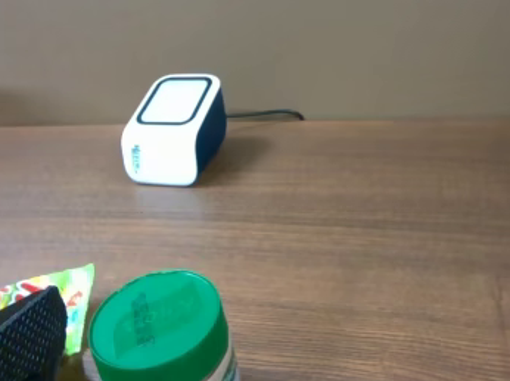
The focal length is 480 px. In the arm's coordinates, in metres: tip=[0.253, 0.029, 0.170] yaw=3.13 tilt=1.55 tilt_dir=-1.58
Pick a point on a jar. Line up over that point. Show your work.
Jar: at (159, 333)
Going straight down, the gripper lands: below the picture
Error right in the picture ≈ -0.073 m
Error up in the picture ≈ 0.091 m
Picture right, in the arm's axes = (cos(yaw), sin(yaw)) = (cos(3.13), sin(3.13)) = (-1.000, 0.012)
Picture up, in the arm's axes = (-sin(yaw), cos(yaw)) = (-0.012, -1.000)
Move = error right * picture right + error up * picture up = -0.073 * (-1.000, 0.012) + 0.091 * (-0.012, -1.000) = (0.072, -0.092) m
Goal = tip + move = (0.253, 0.029) + (0.072, -0.092) = (0.325, -0.063) m
Length of the move = sqrt(0.072^2 + (-0.092)^2) = 0.117 m
Already lined up (within 0.02 m)? 0.117 >= 0.02, so no
